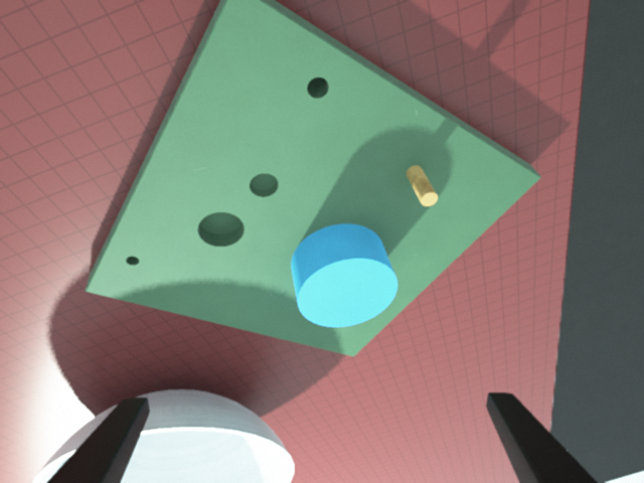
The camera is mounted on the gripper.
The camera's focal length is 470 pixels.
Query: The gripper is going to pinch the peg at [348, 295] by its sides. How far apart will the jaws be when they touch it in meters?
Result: 0.049
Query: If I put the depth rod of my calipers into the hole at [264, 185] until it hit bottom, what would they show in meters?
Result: 0.005
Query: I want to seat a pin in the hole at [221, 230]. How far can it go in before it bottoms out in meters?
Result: 0.009
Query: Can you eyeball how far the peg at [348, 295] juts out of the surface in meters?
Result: 0.024
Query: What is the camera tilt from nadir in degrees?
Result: 44
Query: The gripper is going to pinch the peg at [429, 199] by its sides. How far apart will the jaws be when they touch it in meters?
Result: 0.007
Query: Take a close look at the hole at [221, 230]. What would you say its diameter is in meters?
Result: 0.021
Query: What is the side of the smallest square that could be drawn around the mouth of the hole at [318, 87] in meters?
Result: 0.008
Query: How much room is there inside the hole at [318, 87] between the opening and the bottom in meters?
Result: 0.009
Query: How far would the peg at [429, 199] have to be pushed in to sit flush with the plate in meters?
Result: 0.020
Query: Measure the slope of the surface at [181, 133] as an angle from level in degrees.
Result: 0
